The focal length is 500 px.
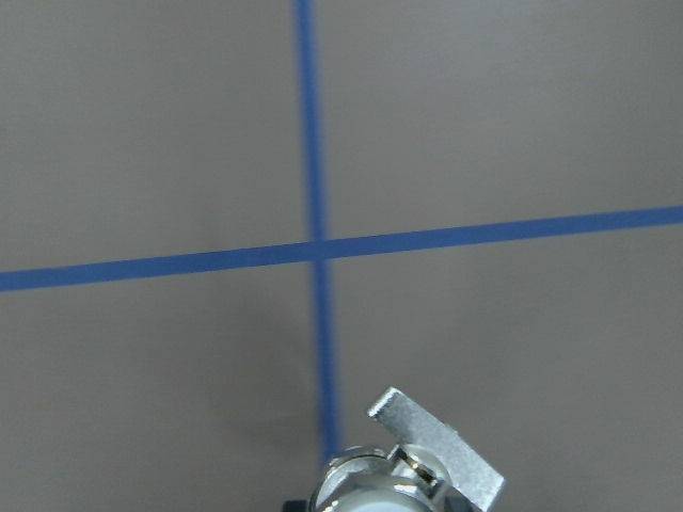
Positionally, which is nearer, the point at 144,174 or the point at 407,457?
the point at 407,457

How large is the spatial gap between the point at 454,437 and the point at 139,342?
0.543 ft

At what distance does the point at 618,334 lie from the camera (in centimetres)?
27.5

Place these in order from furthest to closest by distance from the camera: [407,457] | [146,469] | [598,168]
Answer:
[598,168]
[146,469]
[407,457]

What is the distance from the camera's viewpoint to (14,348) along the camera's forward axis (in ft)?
0.840

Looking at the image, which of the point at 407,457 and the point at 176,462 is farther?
the point at 176,462

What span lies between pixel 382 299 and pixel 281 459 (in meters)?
0.099

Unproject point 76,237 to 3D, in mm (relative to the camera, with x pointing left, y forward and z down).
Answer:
(141, 264, -11)

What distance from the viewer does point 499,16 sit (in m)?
0.293

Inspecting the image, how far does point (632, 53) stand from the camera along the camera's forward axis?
295 millimetres

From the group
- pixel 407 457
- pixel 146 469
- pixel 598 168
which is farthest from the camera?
pixel 598 168

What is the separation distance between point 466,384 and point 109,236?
208 mm

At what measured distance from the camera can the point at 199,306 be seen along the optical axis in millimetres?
264

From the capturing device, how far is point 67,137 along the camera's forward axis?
0.269 meters

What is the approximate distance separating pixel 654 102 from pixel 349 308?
0.713ft

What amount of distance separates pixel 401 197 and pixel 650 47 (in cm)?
18.0

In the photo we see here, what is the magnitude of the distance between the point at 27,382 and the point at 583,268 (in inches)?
12.01

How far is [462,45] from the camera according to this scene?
0.945ft

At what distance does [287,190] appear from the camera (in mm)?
272

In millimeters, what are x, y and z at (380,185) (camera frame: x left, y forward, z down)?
(-22, 276, -41)

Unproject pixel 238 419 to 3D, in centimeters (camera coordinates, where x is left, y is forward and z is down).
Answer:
(5.4, 25.9, 8.4)

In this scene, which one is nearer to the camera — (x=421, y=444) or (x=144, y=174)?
(x=421, y=444)

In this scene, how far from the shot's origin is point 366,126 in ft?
0.913
